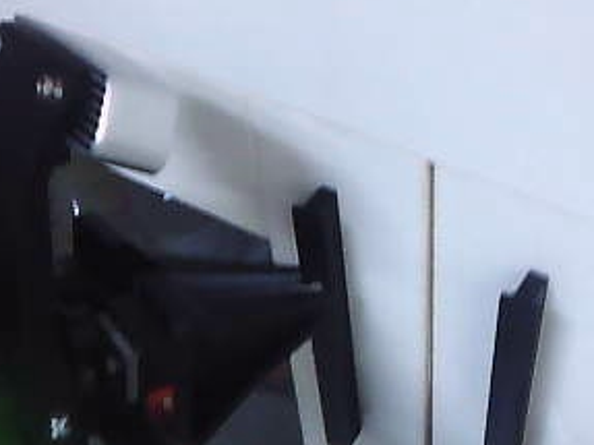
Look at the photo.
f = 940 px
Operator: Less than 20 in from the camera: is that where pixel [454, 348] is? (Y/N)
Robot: Y
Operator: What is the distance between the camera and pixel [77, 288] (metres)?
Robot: Roughly 0.296 m
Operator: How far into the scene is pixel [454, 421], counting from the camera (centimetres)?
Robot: Roughly 35.8 cm
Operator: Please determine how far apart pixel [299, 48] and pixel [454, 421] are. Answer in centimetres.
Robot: Roughly 16.3 cm
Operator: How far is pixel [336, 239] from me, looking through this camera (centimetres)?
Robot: Roughly 32.0 cm
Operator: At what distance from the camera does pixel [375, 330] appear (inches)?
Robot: Roughly 13.8 in
